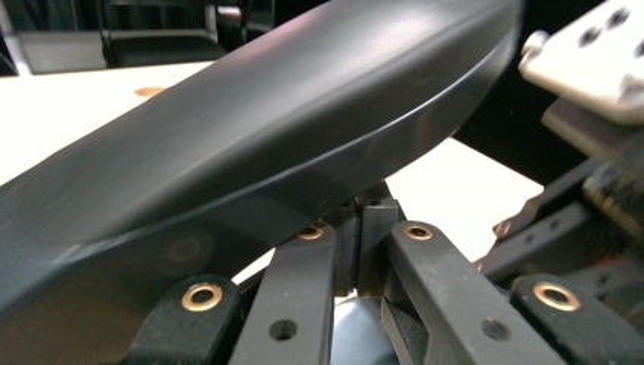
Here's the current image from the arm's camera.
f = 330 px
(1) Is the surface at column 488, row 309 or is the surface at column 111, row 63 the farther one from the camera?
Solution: The surface at column 111, row 63.
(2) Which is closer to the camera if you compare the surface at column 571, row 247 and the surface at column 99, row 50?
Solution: The surface at column 571, row 247.
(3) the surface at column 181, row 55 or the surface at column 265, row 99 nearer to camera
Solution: The surface at column 265, row 99.
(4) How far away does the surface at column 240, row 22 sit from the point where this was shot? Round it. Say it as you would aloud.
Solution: One hundred fifteen centimetres.
